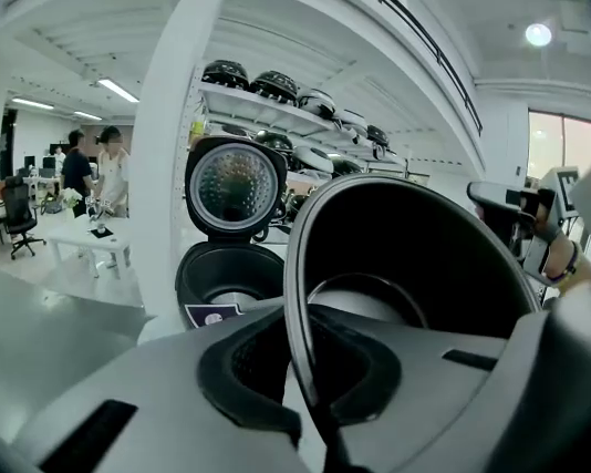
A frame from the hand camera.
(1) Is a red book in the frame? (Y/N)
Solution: N.
